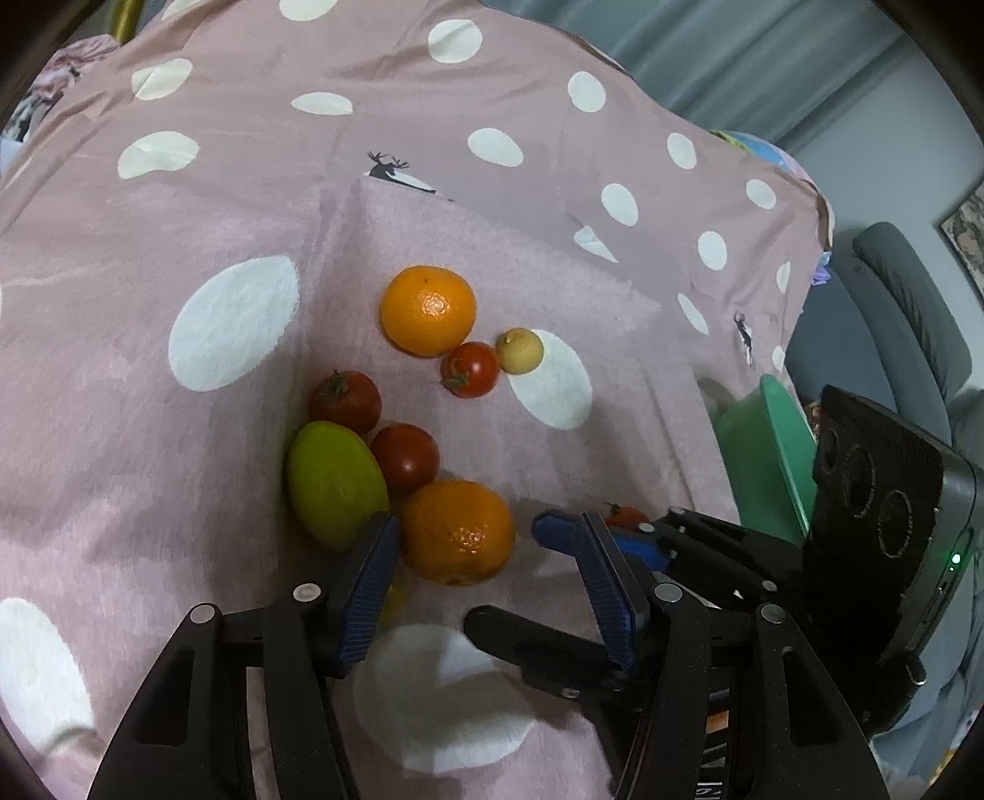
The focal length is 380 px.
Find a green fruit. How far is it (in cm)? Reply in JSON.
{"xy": [336, 484], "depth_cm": 11.1}
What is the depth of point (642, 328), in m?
0.30
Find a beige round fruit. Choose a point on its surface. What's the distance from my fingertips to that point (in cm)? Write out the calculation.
Where the fingertips would meet: at (487, 519), depth ≈ 13.1 cm
Beige round fruit: at (517, 348), depth ≈ 20.6 cm
Ahead = object depth - fingertip depth = 20.6 - 13.1 = 7.5 cm
Right of the fingertips ≈ 1.6 cm
Down from the fingertips ≈ -7.4 cm
Straight-line distance = √(ahead² + right² + down²) = √(7.5² + 1.6² + (-7.4)²) = 10.7 cm
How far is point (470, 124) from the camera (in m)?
0.35
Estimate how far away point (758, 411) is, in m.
0.24
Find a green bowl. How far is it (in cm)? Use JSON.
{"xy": [767, 442], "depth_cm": 22.1}
